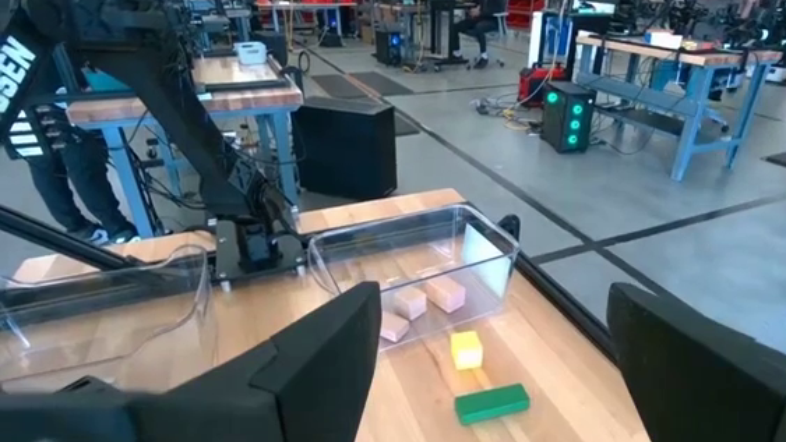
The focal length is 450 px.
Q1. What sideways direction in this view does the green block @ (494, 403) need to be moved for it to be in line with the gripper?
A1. Left

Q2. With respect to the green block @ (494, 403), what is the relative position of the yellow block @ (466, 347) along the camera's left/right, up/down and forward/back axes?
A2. Left by 2.6cm; up by 4.5cm; forward by 5.2cm

